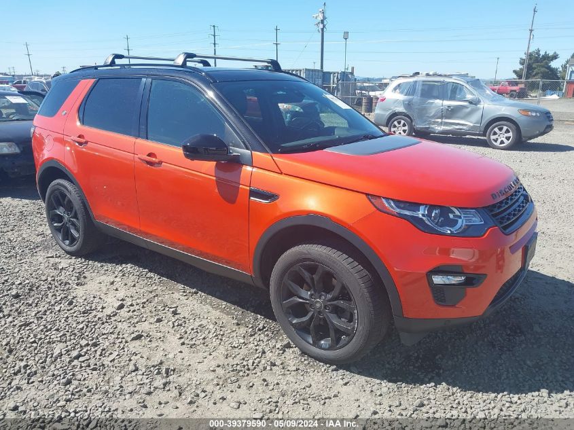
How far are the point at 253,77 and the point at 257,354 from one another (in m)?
2.24

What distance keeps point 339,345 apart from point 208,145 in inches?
60.9

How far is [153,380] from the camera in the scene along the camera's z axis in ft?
9.22

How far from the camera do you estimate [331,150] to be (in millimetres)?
3107

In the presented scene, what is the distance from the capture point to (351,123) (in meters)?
3.90

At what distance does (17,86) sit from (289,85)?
114ft

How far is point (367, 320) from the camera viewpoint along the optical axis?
262 centimetres

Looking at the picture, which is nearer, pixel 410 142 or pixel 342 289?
pixel 342 289

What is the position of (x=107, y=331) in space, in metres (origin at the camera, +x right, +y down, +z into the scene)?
(-1.34, 0.87, 3.33)

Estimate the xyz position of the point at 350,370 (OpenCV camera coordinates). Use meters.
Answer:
(0.41, 1.01, 2.89)

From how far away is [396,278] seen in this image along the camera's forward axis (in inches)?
97.6

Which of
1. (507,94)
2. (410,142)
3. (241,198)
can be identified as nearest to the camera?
(241,198)

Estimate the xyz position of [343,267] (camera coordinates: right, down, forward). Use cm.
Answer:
(33, 31, 264)

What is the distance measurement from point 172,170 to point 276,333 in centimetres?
144

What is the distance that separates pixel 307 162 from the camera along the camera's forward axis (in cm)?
284

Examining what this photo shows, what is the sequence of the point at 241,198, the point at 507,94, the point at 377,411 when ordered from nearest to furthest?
1. the point at 377,411
2. the point at 241,198
3. the point at 507,94

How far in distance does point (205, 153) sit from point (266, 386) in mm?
1544

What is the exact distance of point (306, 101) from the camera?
387 centimetres

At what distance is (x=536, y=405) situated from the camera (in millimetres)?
2537

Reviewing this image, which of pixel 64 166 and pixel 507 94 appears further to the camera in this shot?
pixel 507 94

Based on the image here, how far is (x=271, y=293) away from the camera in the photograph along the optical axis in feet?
10.1

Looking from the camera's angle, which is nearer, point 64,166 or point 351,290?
point 351,290

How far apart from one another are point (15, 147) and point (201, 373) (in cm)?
588
